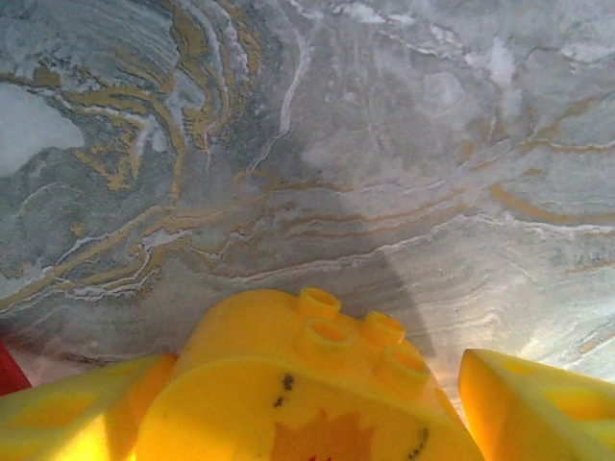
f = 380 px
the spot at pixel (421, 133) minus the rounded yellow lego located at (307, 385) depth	23mm
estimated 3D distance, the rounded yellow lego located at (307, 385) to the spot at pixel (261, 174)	46mm
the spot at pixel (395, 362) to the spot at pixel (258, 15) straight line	74mm
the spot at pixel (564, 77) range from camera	82mm
